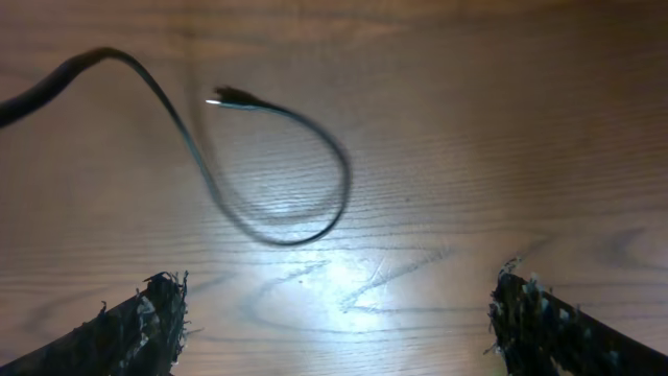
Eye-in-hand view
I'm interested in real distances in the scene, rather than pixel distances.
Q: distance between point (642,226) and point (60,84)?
They're about 488 mm apart.
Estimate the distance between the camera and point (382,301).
Somewhere near 312 mm.
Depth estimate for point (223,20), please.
That's 243 mm.
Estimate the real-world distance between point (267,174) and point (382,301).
I'd say 156 mm.
